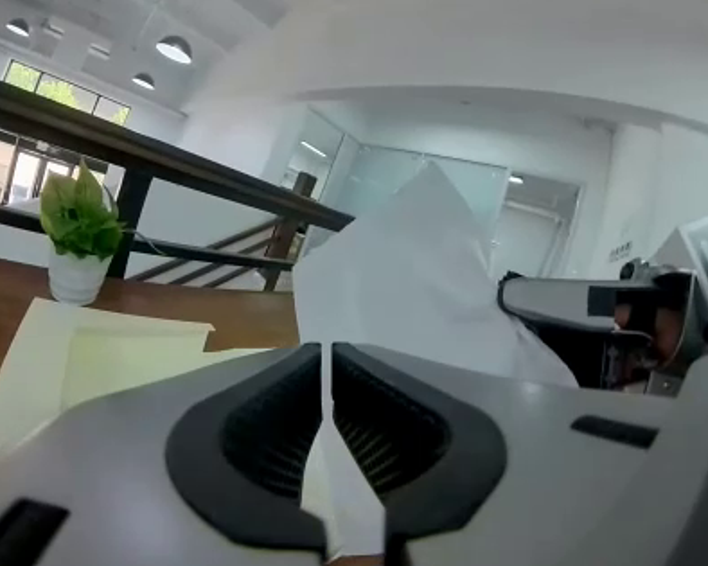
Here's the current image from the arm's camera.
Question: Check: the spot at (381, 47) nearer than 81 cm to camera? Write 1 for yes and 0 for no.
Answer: 0

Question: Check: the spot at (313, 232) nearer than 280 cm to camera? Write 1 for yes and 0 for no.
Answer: 0

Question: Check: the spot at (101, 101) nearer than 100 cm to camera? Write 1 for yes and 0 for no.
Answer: 0

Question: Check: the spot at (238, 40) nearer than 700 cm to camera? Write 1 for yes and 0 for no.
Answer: 1

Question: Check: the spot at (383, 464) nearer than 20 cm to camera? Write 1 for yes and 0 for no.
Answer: 1

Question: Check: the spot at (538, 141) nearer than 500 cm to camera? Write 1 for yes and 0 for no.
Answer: 1

